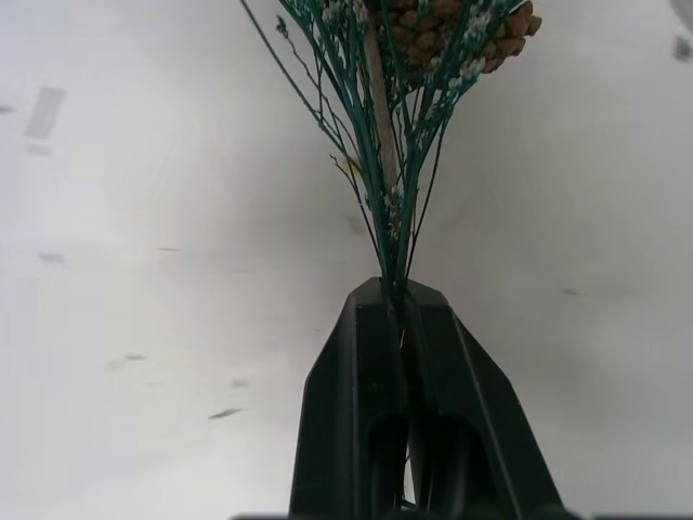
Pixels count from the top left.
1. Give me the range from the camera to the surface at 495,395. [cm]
6.6 cm
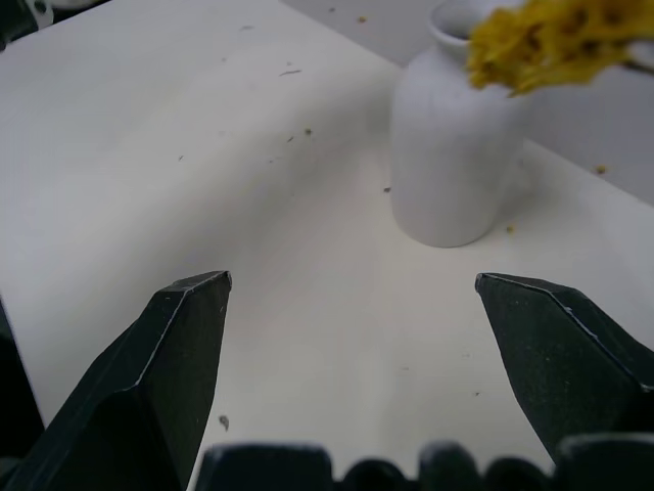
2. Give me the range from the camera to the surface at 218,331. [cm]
9.5 cm
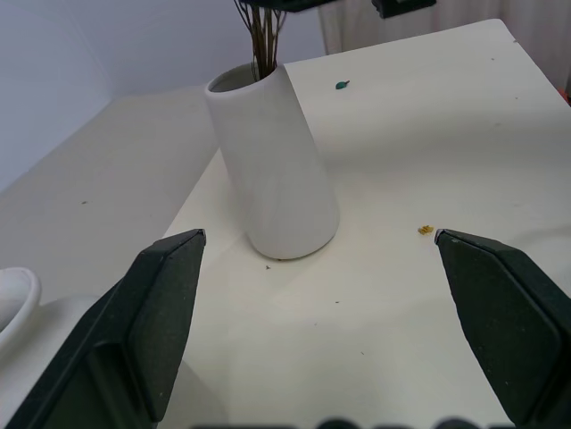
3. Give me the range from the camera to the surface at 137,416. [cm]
6.6 cm
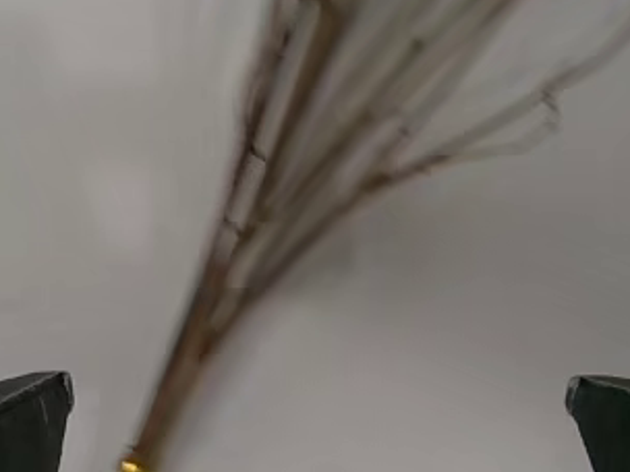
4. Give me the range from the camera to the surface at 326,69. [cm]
18.8 cm
